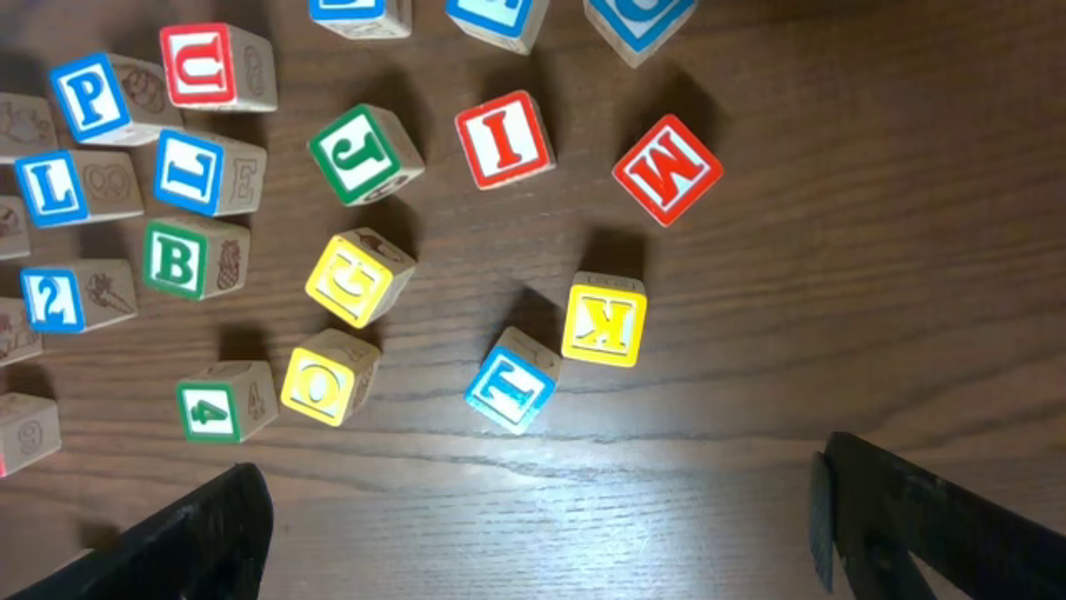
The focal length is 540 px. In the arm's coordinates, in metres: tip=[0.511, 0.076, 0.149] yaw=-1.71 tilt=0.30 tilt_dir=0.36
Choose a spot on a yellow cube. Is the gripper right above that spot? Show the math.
Yellow cube: pixel (608, 300)
Spot straight below the gripper: (573, 333)
Offset right in the image ≈ 0.013 m
Offset up in the image ≈ 0.014 m
Image right, in the arm's axes = (cos(yaw), sin(yaw)) = (cos(-1.71), sin(-1.71)) = (-0.139, -0.990)
Image up, in the arm's axes = (-sin(yaw), cos(yaw)) = (0.990, -0.139)
Move = offset right · image right + offset up · image up = 0.013 · (-0.139, -0.990) + 0.014 · (0.990, -0.139) = (0.012, -0.015) m
New position = tip + move = (0.511, 0.076) + (0.012, -0.015) = (0.523, 0.061) m
Distance to move = √(0.012² + (-0.015)²) = 0.019 m
Lined up (within 0.02 m)? 0.019 < 0.02, so yes
